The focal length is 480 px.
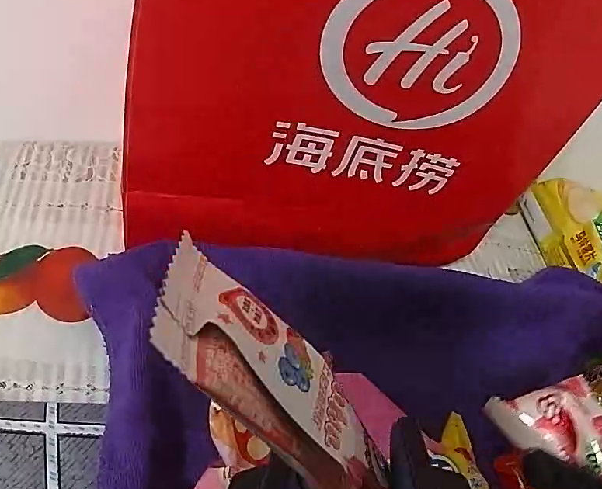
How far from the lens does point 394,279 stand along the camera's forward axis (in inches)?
10.23

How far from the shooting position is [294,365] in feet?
0.319

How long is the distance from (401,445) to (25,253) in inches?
9.28

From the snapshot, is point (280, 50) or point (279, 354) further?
point (280, 50)

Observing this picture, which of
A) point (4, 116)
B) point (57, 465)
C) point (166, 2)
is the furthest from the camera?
point (4, 116)

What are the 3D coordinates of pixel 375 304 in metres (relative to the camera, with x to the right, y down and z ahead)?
(0.041, 0.033, 0.258)

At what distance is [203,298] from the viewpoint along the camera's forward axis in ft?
0.281

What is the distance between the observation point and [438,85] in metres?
0.193

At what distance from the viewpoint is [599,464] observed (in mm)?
170

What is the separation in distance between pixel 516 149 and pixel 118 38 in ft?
0.795

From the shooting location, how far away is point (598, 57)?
0.183 meters

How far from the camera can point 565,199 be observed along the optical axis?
0.366m

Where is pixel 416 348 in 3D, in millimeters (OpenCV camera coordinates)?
(66, 60, 264)

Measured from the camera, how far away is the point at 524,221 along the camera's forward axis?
16.09 inches

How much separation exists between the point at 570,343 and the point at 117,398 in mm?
290

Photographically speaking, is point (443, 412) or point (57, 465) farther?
point (443, 412)

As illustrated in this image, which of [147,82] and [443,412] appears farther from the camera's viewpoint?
[443,412]

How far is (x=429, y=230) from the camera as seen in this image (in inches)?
10.86

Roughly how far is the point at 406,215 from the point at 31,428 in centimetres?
22.2

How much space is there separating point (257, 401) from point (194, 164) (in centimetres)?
15.7

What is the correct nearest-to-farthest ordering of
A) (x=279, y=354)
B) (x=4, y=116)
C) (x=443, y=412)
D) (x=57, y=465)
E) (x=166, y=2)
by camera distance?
(x=279, y=354) < (x=166, y=2) < (x=57, y=465) < (x=443, y=412) < (x=4, y=116)

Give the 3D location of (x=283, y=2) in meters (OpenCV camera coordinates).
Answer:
(-0.008, -0.089, 0.159)

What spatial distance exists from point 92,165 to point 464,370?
274 mm
